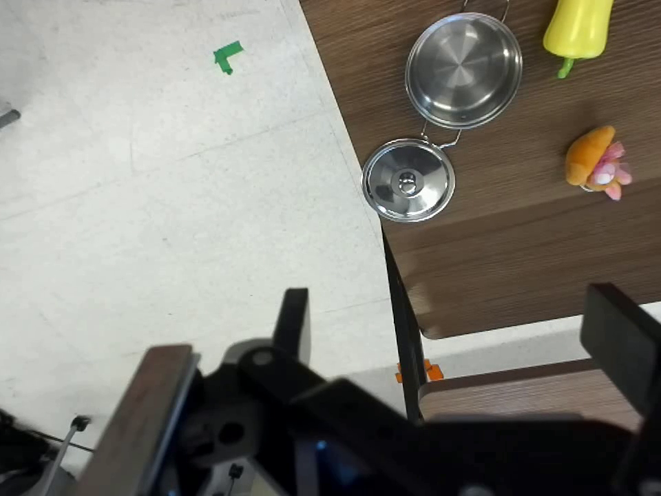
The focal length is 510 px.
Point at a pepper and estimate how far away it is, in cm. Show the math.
Position in the image: (577, 28)
Edge pixels: (546, 32), (605, 42)
Apparent size = sqrt((605 - 546)^2 + (42 - 32)^2) = 60 px
Actual size ≈ 5.0 cm
Distance = focal length * actual size / apparent size = 510 * 5.0 / 60 = 42.5 cm
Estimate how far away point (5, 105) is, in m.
1.346
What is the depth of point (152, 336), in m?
1.819
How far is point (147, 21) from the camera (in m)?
1.185
